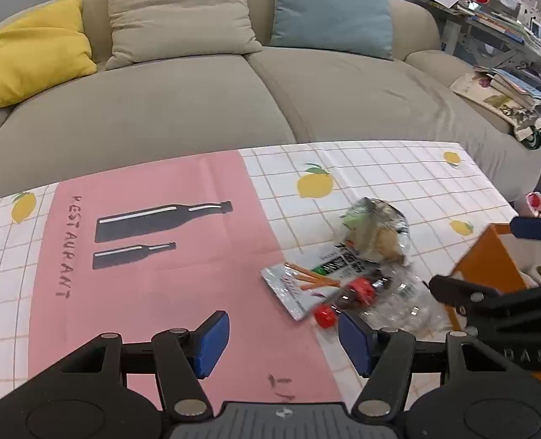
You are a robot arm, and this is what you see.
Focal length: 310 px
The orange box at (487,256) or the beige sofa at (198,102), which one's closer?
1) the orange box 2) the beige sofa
1)
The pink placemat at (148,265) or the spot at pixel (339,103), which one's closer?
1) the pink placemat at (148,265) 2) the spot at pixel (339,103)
1)
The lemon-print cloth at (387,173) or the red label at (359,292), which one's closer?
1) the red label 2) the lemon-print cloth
1)
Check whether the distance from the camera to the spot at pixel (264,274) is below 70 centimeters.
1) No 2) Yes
2)
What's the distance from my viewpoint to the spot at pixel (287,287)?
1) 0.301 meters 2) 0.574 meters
1)
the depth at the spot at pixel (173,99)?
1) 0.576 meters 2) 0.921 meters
1)
